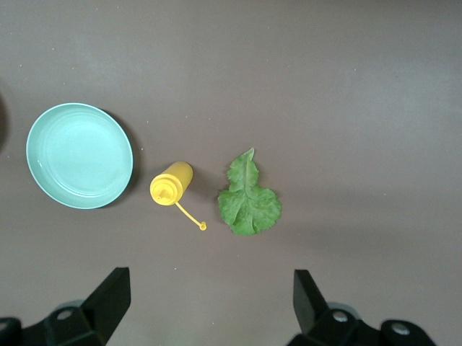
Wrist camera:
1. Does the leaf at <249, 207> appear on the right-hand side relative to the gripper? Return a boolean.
true
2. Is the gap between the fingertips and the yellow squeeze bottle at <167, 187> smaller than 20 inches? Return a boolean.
true
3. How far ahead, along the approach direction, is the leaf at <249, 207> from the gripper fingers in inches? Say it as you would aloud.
fifteen inches
